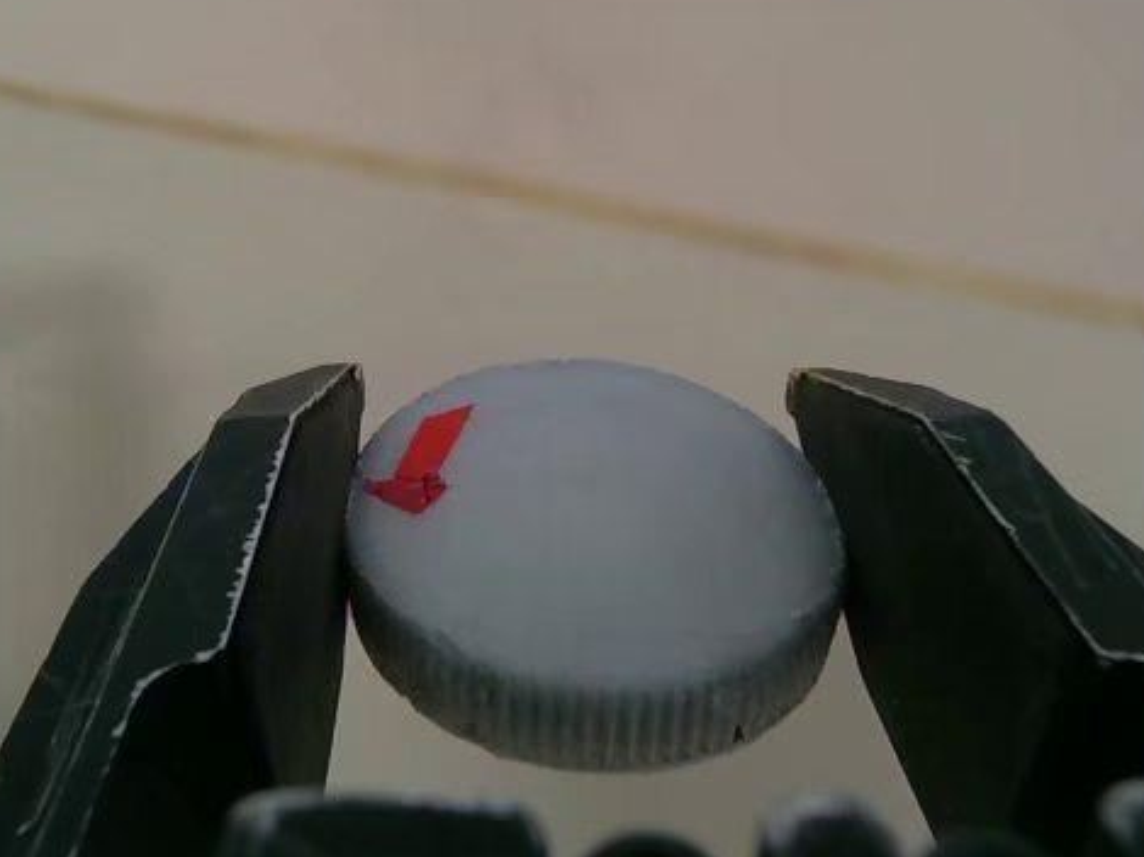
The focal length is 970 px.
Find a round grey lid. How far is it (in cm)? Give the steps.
Location: (590, 561)
Edges: (349, 566), (843, 566)
Apparent size = 843 - 349 = 494 px
Physical size ≈ 4.3 cm
Depth = focal length × physical size / apparent size = 970 × 4.3 / 494 = 8.4 cm
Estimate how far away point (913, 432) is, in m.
0.076
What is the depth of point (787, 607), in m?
0.078
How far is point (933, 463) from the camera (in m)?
0.073
